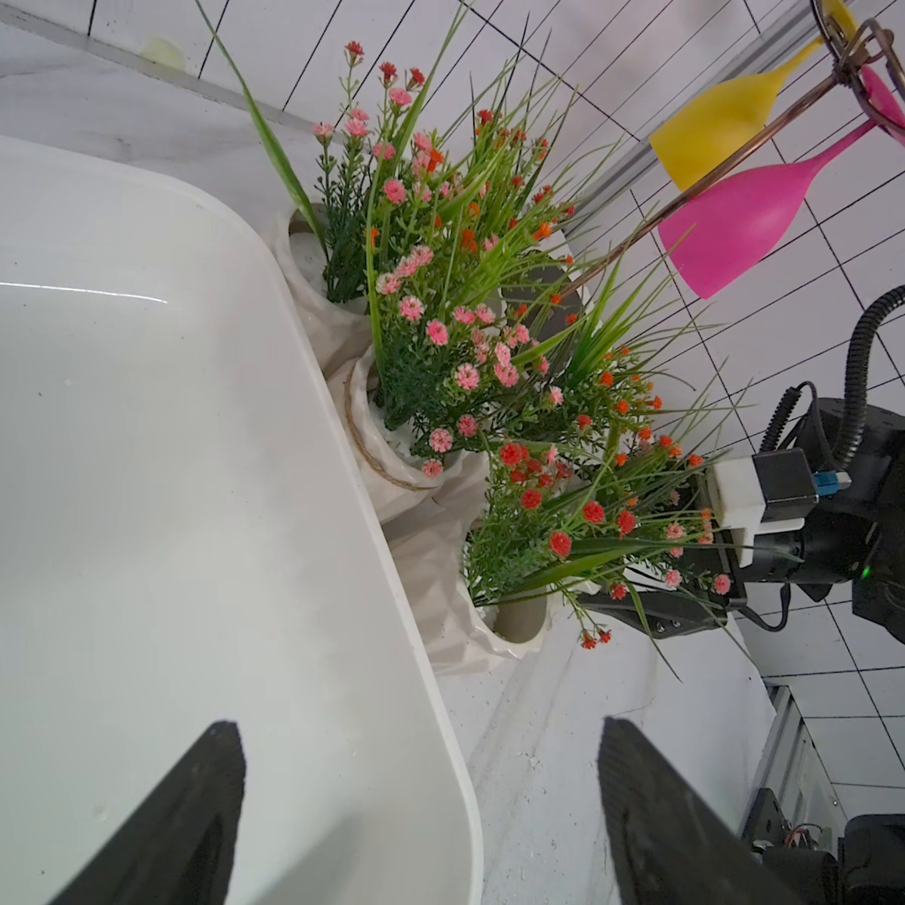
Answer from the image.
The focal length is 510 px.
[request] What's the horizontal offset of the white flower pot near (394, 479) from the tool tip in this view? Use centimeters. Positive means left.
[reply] 0.7
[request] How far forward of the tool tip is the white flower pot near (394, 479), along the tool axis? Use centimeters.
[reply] 17.1
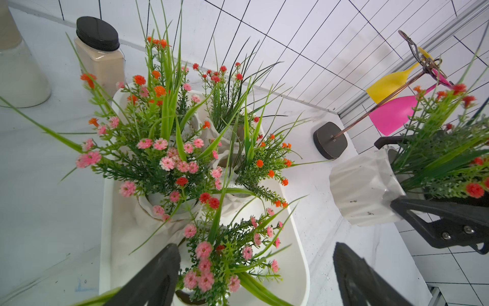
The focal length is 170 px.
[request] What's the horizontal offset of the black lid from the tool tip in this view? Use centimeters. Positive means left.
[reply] 19.8
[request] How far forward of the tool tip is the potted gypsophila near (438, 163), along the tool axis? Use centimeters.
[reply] 8.3
